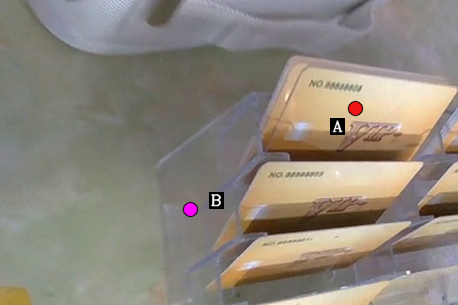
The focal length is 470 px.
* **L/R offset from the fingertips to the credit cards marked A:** Right by 0.035 m
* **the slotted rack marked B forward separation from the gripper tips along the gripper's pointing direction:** 0.124 m
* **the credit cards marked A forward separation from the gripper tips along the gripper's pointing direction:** 0.097 m
